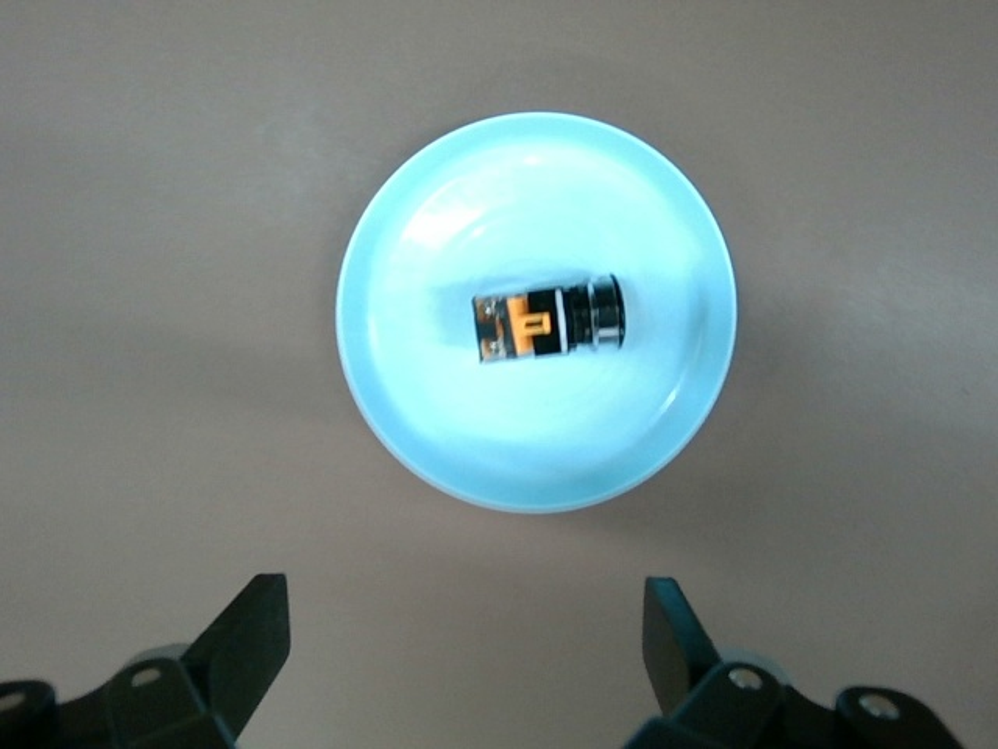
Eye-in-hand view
For the fingertips to be even with the light blue plate located at (521, 202), the arm must advance 0.133 meters.
The left-right offset of the light blue plate located at (521, 202) with respect to the end effector is 0.018 meters right.
Viewed through the wrist-mounted camera, the light blue plate located at (521, 202) is displaced vertically from the gripper's boresight by 0.135 meters up.
